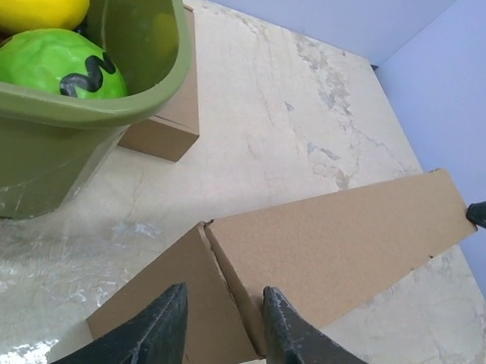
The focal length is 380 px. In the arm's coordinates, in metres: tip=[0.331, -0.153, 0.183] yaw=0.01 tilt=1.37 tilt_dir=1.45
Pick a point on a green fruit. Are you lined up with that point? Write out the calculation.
Green fruit: at (52, 61)
Where the gripper would land if lowered vertically: (101, 362)
Offset right in the image ≈ -0.083 m
Offset up in the image ≈ 0.131 m
Image right, in the arm's axes = (cos(yaw), sin(yaw)) = (cos(0.01), sin(0.01)) = (1.000, 0.010)
Image up, in the arm's axes = (-sin(yaw), cos(yaw)) = (-0.010, 1.000)
Move = offset right · image right + offset up · image up = -0.083 · (1.000, 0.010) + 0.131 · (-0.010, 1.000) = (-0.084, 0.130) m
Target = tip + move = (0.331, -0.153) + (-0.084, 0.130) = (0.247, -0.023) m
Distance to move = √((-0.084)² + 0.130²) = 0.155 m
Lined up (within 0.02 m)? 0.155 ≥ 0.02, so no
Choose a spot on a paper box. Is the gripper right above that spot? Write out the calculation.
Paper box: at (335, 248)
Where the gripper would land if lowered vertically: (101, 362)
Offset right in the image ≈ 0.066 m
Offset up in the image ≈ 0.037 m
Image right, in the arm's axes = (cos(yaw), sin(yaw)) = (cos(0.01), sin(0.01)) = (1.000, 0.010)
Image up, in the arm's axes = (-sin(yaw), cos(yaw)) = (-0.010, 1.000)
Move = offset right · image right + offset up · image up = 0.066 · (1.000, 0.010) + 0.037 · (-0.010, 1.000) = (0.066, 0.038) m
Target = tip + move = (0.331, -0.153) + (0.066, 0.038) = (0.397, -0.115) m
Distance to move = √(0.066² + 0.038²) = 0.076 m
Lined up (within 0.02 m)? 0.076 ≥ 0.02, so no
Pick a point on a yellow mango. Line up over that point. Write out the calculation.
Yellow mango: at (13, 13)
Where the gripper would land if lowered vertically: (101, 362)
Offset right in the image ≈ -0.115 m
Offset up in the image ≈ 0.192 m
Image right, in the arm's axes = (cos(yaw), sin(yaw)) = (cos(0.01), sin(0.01)) = (1.000, 0.010)
Image up, in the arm's axes = (-sin(yaw), cos(yaw)) = (-0.010, 1.000)
Move = offset right · image right + offset up · image up = -0.115 · (1.000, 0.010) + 0.192 · (-0.010, 1.000) = (-0.117, 0.191) m
Target = tip + move = (0.331, -0.153) + (-0.117, 0.191) = (0.214, 0.038) m
Distance to move = √((-0.117)² + 0.191²) = 0.224 m
Lined up already (within 0.02 m)? 0.224 ≥ 0.02, so no
